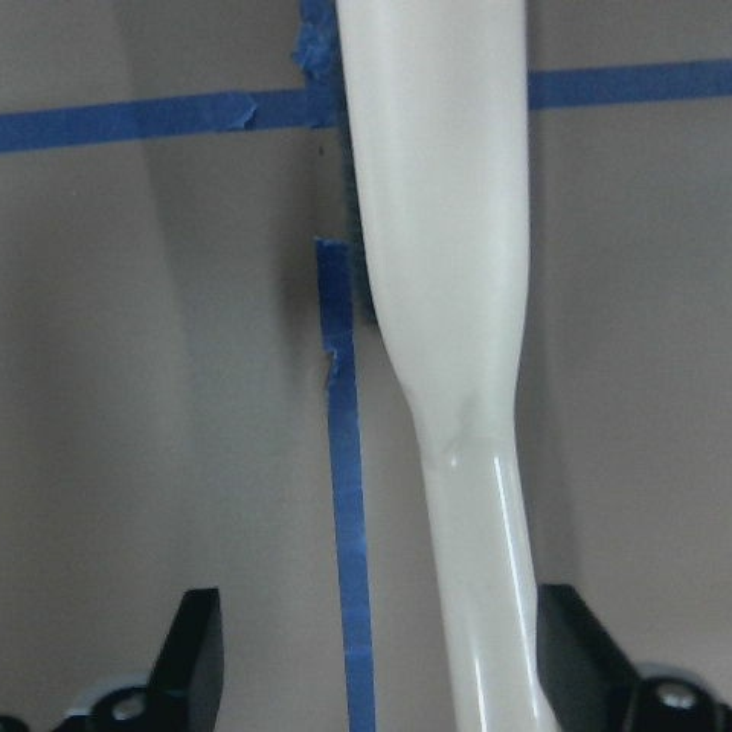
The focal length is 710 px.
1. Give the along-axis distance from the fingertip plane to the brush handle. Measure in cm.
0.8
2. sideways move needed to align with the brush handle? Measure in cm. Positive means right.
1.2
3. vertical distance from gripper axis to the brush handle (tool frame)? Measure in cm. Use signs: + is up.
12.3
